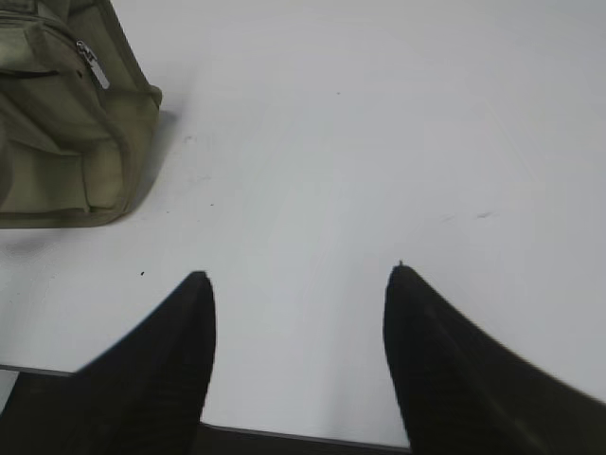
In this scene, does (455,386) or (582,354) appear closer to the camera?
(455,386)

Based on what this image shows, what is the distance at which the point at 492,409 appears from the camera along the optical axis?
6.3cm

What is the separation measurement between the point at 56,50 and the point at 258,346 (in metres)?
0.244

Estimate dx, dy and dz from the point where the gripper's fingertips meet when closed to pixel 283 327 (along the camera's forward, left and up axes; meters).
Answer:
(0.224, 0.015, -0.061)

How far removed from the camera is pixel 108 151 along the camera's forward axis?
39.2 centimetres

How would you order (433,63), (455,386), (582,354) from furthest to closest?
(433,63) > (582,354) > (455,386)

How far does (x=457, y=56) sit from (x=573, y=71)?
0.115 meters

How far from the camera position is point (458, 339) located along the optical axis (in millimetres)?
84

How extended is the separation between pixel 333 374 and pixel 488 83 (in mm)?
333

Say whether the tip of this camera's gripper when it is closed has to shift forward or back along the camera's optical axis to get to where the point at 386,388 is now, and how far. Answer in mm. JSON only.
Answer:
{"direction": "forward", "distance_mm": 195}

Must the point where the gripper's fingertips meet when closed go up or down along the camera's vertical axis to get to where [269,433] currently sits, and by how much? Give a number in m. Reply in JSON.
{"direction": "down", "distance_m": 0.120}

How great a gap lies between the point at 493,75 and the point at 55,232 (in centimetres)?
45.0

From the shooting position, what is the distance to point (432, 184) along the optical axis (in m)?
0.411

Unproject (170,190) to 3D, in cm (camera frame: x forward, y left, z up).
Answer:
(43.0, 12.4, 1.9)

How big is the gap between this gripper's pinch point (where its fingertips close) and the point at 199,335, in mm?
29

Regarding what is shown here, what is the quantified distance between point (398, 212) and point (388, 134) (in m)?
0.092

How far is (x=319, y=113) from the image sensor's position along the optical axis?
0.473m

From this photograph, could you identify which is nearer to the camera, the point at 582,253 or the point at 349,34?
the point at 582,253

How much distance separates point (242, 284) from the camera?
1.208 feet

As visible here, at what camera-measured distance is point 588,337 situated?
326 mm

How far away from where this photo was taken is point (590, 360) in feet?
1.040

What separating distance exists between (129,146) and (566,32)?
0.473 metres

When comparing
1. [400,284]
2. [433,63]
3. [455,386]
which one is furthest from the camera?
[433,63]

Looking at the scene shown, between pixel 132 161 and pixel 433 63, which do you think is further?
pixel 433 63

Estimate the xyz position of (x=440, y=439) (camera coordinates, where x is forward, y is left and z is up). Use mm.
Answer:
(81, -23, -40)

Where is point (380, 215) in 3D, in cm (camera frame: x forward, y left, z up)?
(39.6, -6.4, -0.4)

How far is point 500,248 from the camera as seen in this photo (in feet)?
1.210
